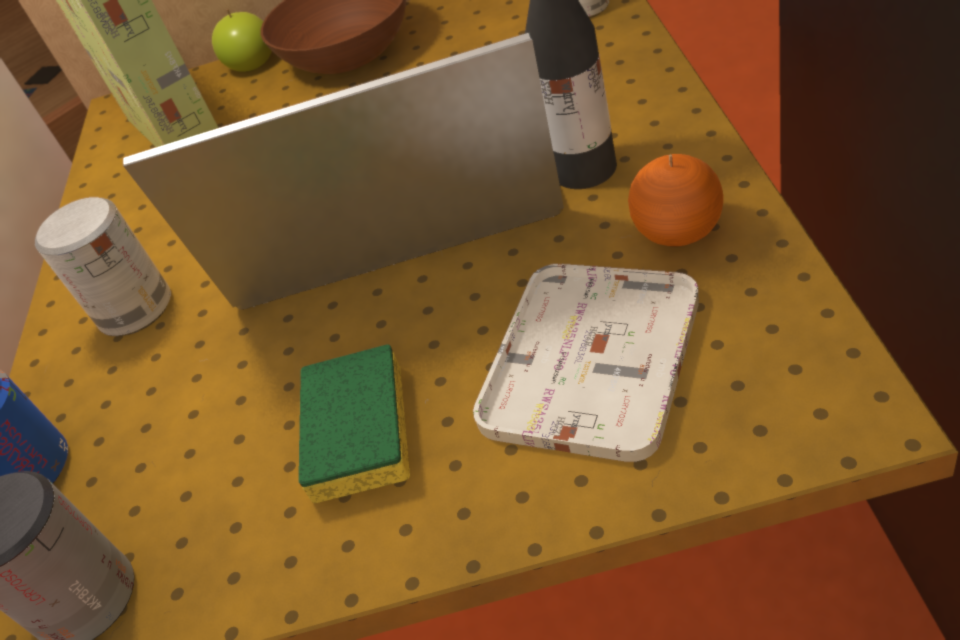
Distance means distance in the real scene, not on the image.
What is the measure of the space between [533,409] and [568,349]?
0.199 feet

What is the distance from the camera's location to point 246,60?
1.11 meters

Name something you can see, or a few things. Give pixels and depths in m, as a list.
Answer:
- can (103, 266): 0.782 m
- sponge (352, 425): 0.658 m

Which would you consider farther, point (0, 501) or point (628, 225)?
point (628, 225)

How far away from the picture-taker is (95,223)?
0.78 m

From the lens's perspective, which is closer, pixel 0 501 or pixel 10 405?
pixel 0 501

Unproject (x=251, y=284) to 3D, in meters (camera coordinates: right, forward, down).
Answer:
(-0.200, 0.796, -0.031)

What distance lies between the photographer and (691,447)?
2.001 feet

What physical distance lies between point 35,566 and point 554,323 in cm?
39.5

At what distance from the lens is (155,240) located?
0.94m

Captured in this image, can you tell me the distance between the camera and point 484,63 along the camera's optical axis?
65.4cm

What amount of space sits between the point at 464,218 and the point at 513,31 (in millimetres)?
374

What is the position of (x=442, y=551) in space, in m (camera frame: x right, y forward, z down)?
(-0.025, 0.600, 0.153)

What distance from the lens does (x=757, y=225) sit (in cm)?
74.1

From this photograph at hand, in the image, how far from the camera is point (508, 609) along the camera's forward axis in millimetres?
1563

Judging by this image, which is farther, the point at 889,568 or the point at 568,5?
the point at 889,568

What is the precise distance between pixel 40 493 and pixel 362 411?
21.6cm

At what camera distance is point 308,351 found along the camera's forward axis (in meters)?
0.77
